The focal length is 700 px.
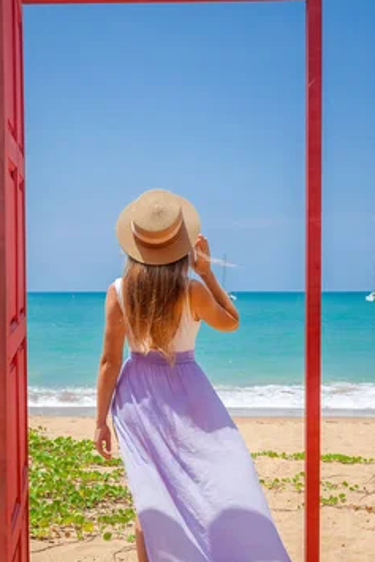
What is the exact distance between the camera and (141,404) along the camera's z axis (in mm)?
3337

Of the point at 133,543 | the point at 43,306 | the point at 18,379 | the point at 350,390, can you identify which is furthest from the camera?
the point at 43,306

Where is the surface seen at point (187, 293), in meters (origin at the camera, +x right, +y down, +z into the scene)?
(0.00, 0.06, 3.35)

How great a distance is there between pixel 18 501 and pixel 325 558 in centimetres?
267

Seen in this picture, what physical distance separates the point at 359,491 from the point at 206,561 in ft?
12.1

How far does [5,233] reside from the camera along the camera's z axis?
212 cm

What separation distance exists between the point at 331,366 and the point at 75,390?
34.0ft

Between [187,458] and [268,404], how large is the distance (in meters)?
11.6

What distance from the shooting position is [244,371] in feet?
68.3

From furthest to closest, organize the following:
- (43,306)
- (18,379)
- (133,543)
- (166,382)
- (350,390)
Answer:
(43,306) > (350,390) > (133,543) > (166,382) > (18,379)

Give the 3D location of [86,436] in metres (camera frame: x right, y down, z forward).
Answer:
(-1.35, 2.06, 9.11)

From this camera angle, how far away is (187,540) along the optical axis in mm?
3033

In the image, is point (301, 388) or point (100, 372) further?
point (301, 388)

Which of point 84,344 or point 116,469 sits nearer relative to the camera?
point 116,469

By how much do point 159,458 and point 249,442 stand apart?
5.95m

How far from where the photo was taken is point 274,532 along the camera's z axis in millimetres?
3061

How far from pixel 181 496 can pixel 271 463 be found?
4616 mm

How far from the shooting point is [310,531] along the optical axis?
3.04 meters

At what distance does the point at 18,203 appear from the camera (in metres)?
2.88

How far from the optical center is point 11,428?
7.72ft

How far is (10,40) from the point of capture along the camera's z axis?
2455 mm

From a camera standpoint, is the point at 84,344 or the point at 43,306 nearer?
the point at 84,344

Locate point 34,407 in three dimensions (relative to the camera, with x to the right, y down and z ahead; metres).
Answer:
(-2.95, 2.43, 13.15)
